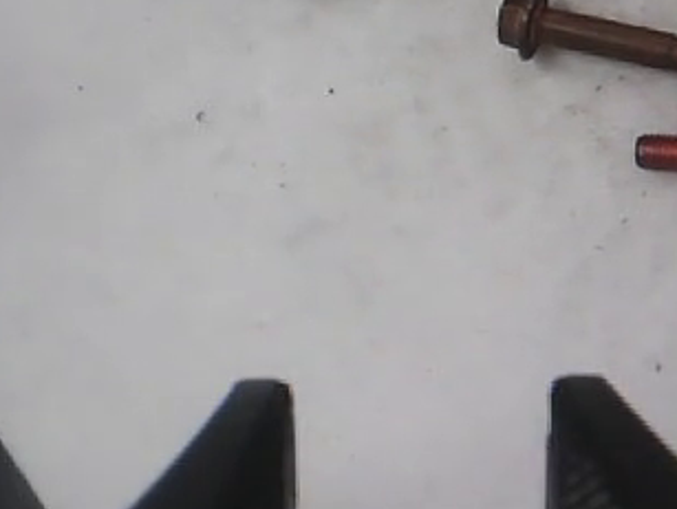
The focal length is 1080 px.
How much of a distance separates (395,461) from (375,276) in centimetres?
5.1

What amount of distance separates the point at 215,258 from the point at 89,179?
2.09 inches

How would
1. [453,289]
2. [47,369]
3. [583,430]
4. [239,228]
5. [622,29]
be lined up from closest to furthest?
[583,430], [622,29], [453,289], [239,228], [47,369]

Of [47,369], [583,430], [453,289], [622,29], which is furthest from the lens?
[47,369]

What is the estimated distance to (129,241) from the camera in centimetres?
34.5

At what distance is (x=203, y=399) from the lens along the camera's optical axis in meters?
0.334

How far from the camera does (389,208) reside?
30.6cm

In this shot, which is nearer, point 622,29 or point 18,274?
point 622,29

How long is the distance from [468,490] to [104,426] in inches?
4.74

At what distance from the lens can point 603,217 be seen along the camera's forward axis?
0.279 m

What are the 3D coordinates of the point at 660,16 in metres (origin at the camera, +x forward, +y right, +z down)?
(0.270, 0.083, -0.062)

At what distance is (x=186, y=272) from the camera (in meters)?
0.336

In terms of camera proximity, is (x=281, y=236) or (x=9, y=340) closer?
(x=281, y=236)

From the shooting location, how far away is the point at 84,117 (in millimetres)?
352

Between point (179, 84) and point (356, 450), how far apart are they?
123 mm

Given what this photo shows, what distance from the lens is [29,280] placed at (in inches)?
14.27

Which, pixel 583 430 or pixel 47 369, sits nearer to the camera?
pixel 583 430

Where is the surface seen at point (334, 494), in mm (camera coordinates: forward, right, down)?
(316, -1, 68)

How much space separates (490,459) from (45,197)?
168 millimetres

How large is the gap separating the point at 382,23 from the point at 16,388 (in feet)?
0.558

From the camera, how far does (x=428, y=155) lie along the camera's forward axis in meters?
0.300

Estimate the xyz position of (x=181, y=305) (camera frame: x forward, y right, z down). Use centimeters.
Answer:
(33.7, -4.8, 1.5)

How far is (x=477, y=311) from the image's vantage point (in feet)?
0.968
